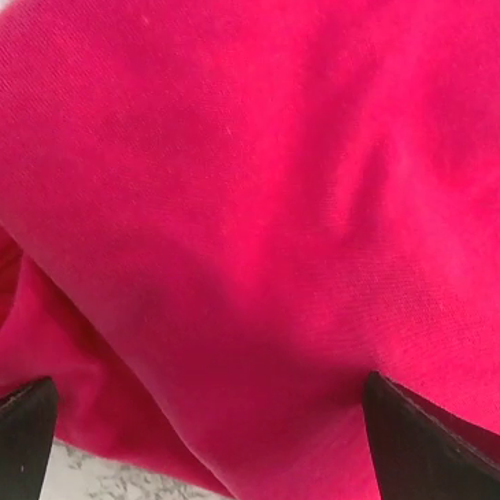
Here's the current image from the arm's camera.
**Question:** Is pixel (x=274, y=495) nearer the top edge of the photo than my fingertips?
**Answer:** no

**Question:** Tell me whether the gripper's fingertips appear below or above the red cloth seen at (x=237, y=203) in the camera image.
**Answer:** below

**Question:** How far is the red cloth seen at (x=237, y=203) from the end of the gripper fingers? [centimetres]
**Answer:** 5.4 cm

